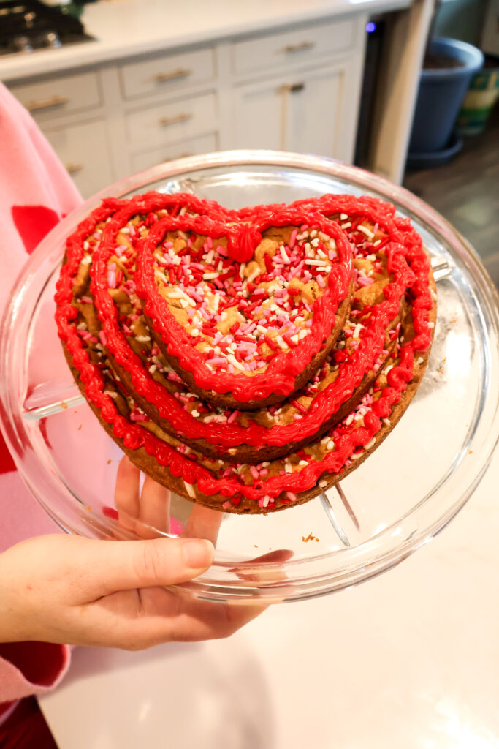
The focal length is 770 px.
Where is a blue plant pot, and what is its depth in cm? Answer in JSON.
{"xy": [442, 96], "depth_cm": 275.9}
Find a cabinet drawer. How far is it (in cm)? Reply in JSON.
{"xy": [291, 47], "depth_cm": 212.6}
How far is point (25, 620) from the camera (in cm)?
96.7
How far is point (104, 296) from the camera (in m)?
1.059
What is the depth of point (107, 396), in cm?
106.4
